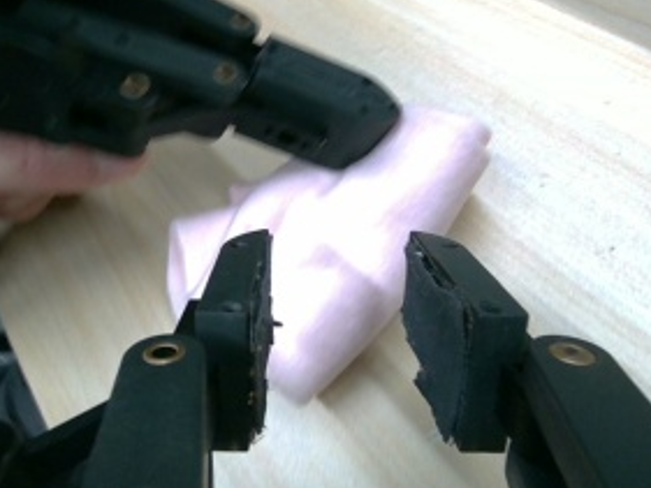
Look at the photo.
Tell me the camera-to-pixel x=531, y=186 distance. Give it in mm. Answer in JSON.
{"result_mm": 152}

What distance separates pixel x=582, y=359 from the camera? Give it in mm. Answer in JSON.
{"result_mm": 65}

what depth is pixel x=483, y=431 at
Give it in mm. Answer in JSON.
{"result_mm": 72}

